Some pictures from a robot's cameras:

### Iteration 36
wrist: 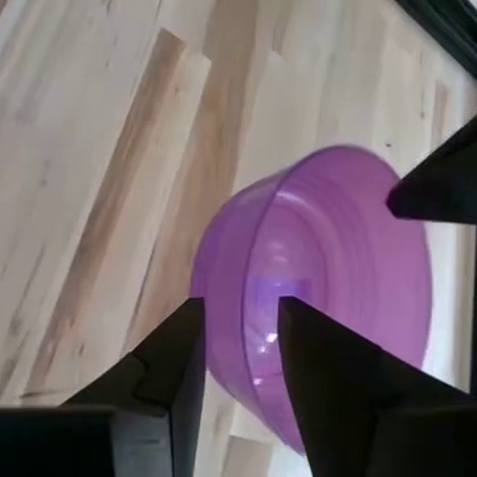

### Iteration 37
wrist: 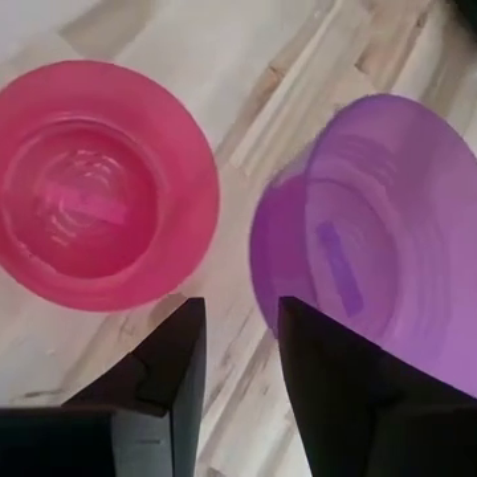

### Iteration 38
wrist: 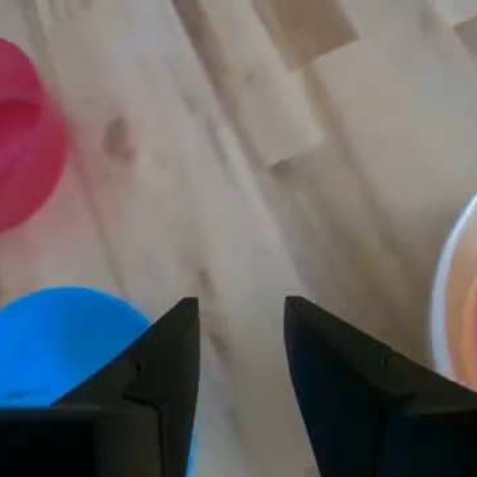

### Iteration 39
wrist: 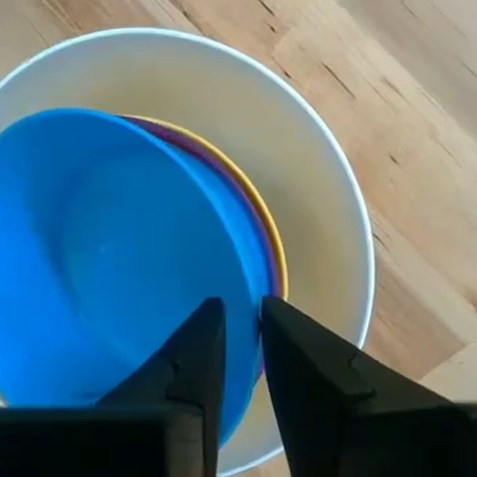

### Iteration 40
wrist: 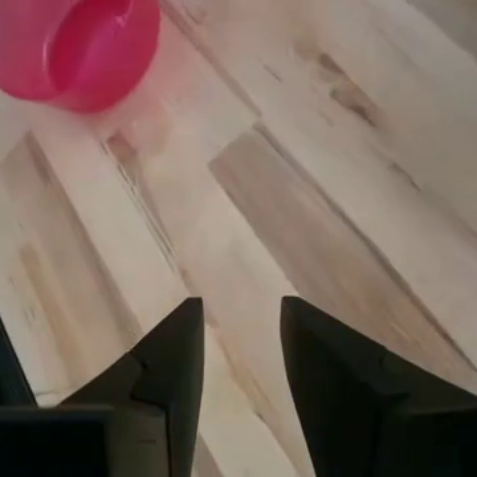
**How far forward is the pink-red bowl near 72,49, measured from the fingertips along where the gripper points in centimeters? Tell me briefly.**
Estimated 23.3 cm.

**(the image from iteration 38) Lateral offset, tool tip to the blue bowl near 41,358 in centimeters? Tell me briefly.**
Just about 9.8 cm to the left.

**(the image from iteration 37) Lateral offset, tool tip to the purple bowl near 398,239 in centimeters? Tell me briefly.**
Looks like 7.7 cm to the right.

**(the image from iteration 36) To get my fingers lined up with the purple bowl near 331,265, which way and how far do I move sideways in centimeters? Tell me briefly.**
Maybe 4.7 cm to the right.

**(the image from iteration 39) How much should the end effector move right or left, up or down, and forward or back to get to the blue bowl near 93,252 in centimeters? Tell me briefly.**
5.0 cm to the left, 0.0 cm up and 4.2 cm forward to get there.

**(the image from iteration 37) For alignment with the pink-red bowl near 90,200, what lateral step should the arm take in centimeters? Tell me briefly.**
Approximately 7.6 cm to the left.

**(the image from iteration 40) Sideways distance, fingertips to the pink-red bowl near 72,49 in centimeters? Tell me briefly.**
10.7 cm to the left, more or less.

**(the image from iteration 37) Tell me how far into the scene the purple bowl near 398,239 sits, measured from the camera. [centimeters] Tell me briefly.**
The depth is 19.9 cm.

